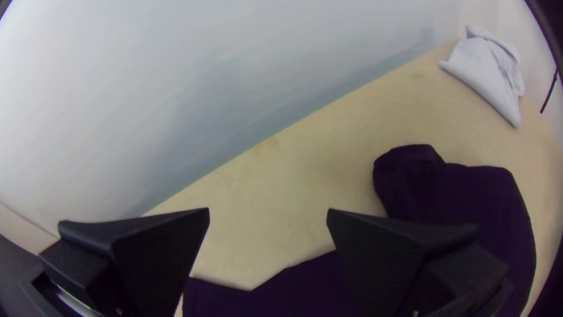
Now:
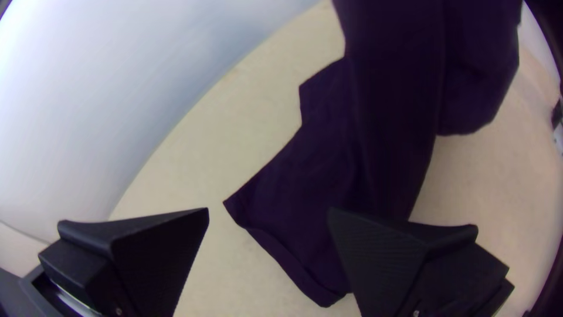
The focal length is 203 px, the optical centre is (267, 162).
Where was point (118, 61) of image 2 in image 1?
[122, 79]
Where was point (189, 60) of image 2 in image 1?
[218, 94]
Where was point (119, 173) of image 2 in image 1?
[118, 195]
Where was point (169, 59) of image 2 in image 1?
[190, 88]
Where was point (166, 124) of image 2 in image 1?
[177, 161]
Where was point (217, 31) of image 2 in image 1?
[263, 61]
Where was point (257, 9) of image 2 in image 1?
[323, 41]
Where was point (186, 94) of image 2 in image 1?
[206, 134]
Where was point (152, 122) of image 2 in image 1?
[160, 157]
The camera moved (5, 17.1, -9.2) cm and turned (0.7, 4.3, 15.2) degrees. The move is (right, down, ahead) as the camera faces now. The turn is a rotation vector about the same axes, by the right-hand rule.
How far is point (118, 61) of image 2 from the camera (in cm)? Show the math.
Same point in image 1: (122, 79)
Lens distortion: too large to triangulate
Depth by eye ≈ 33.8 cm
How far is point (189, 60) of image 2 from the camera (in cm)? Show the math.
Same point in image 1: (218, 94)
Lens distortion: too large to triangulate
Depth by eye ≈ 45.1 cm
